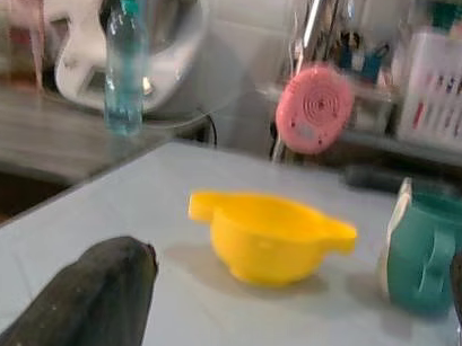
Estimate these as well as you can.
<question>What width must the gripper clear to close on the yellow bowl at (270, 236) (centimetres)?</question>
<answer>11.6 centimetres</answer>
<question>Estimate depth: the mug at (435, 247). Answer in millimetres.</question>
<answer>340 millimetres</answer>
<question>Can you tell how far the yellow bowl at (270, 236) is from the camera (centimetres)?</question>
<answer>34.1 centimetres</answer>
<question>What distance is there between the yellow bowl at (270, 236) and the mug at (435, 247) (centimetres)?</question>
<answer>12.3 centimetres</answer>
